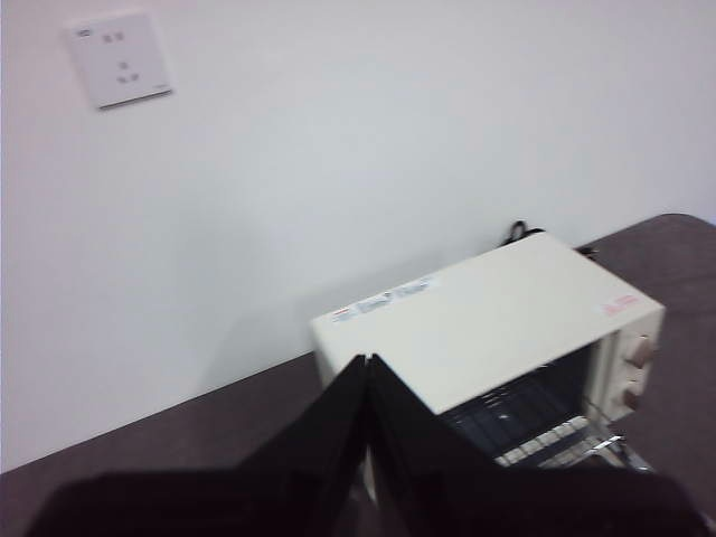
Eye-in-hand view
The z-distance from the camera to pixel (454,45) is 73.0 cm.
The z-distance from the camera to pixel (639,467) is 59.0 cm.
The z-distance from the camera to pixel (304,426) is 9.2 cm.
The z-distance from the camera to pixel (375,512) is 63.6 cm.
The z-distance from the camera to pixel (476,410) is 71.8 cm.
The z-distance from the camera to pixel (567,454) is 63.4 cm.
